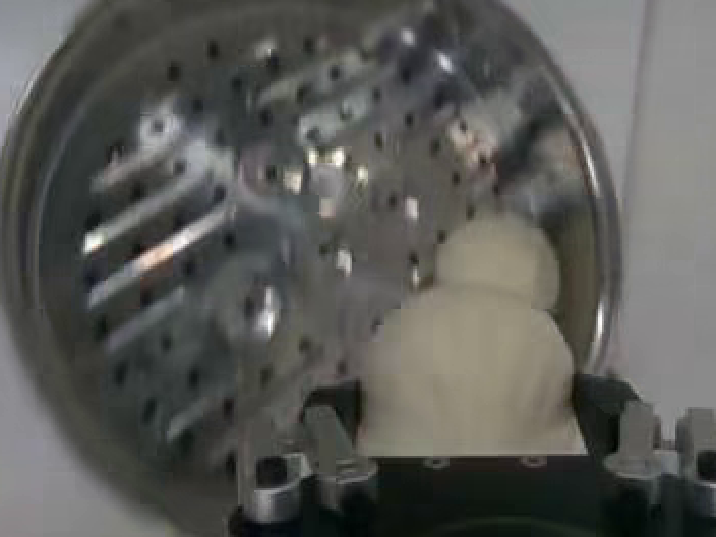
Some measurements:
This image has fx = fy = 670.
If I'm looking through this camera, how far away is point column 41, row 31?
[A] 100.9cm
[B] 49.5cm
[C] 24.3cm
[B]
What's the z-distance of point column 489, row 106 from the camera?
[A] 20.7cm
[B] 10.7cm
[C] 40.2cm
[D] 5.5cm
[C]
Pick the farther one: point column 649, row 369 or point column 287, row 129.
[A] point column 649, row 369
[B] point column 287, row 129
[A]
